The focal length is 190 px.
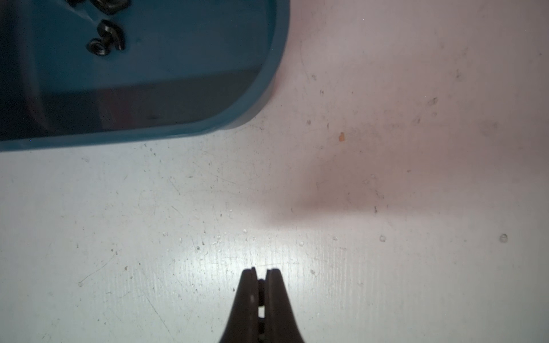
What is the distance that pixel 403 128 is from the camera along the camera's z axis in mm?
143

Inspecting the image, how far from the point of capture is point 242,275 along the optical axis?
0.289 feet

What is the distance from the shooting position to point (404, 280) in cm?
15.0

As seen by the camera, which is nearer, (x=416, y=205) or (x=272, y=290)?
(x=272, y=290)

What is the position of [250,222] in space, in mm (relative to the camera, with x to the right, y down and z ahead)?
(-12, 41, 164)

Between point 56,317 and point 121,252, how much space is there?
0.362 ft

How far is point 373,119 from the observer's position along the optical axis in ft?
0.48

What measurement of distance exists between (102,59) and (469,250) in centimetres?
33.5

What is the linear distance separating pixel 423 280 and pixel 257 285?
0.15 metres

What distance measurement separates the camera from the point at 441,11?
13.6cm

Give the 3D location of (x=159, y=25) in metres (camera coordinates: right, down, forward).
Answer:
(-0.090, -0.116, 0.163)

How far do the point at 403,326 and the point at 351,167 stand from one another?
0.409 feet

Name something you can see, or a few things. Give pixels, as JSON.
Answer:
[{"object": "small black wing nut", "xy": [262, 285]}]

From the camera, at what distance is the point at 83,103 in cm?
17.9

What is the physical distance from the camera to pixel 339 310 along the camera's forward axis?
0.16m

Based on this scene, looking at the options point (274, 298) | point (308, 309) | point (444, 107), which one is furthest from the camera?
point (308, 309)

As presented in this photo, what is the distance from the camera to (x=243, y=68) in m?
0.15

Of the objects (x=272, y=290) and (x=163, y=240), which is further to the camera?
(x=163, y=240)
